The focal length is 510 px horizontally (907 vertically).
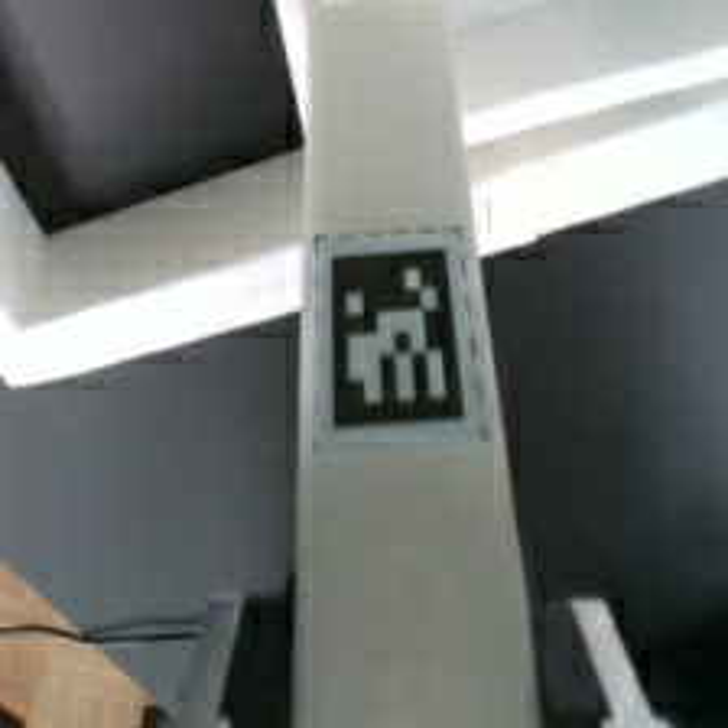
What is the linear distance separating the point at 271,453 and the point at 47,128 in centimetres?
15.3

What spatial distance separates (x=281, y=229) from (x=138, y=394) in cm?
13.5

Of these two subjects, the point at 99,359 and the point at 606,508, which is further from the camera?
the point at 606,508

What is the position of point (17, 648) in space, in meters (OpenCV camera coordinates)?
(-1.219, 0.567, 1.778)

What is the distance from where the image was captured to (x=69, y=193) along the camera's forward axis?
0.211 metres

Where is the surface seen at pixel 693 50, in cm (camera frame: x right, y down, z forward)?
(10.1, -5.4, 15.9)

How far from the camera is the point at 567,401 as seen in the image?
0.286 meters

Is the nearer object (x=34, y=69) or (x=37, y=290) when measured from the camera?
(x=34, y=69)

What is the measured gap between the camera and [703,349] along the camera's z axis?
0.266 meters

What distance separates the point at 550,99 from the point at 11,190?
0.207 meters

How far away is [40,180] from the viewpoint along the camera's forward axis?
0.207 meters

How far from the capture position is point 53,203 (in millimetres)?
213

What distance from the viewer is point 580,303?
0.247 metres

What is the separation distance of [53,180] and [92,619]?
0.958 feet

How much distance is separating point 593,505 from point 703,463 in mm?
65

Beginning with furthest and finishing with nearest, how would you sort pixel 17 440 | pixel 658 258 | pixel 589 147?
pixel 17 440, pixel 658 258, pixel 589 147

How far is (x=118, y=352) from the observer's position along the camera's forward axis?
21.1 centimetres

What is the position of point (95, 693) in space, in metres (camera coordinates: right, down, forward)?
(-1.023, 0.707, 1.928)

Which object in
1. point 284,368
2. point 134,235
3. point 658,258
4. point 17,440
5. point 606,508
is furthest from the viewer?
point 606,508

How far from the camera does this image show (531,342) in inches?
10.28

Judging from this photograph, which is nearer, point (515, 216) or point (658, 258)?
point (515, 216)

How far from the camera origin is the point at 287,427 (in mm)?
296

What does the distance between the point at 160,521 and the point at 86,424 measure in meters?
0.072
